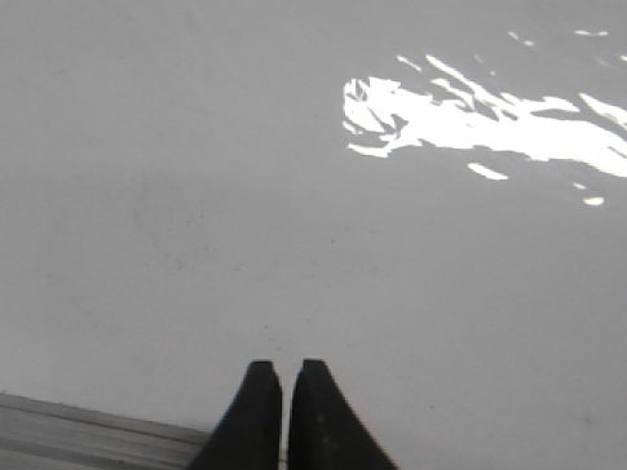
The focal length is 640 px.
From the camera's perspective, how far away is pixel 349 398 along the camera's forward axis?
15.9cm

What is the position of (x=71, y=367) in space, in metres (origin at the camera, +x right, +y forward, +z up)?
(-0.060, 0.157, -0.033)

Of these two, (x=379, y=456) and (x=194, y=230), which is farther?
(x=194, y=230)

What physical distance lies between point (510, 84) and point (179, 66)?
0.091 m

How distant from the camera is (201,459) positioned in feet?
0.265

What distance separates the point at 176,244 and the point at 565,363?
103 mm

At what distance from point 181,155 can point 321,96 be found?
41 mm

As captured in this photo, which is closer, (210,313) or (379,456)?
(379,456)

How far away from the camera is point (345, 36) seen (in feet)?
0.582

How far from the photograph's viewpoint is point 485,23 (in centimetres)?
18.0

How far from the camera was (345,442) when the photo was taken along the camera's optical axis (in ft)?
0.280

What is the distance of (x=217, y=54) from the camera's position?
17.5 cm

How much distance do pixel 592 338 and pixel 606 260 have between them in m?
0.021

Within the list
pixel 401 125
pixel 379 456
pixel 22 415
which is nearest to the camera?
pixel 379 456

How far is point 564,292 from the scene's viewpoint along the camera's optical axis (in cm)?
16.7

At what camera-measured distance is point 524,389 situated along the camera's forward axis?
0.530 feet

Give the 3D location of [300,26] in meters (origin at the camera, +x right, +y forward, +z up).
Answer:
(-0.004, 0.177, 0.058)

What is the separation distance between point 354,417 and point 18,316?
104 mm

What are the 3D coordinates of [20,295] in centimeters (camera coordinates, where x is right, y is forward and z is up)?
(-7.4, 16.0, -1.5)

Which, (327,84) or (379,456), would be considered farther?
(327,84)

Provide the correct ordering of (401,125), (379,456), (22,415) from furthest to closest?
(401,125) → (22,415) → (379,456)

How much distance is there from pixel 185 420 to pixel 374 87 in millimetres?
100

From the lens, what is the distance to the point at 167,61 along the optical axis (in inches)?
6.85
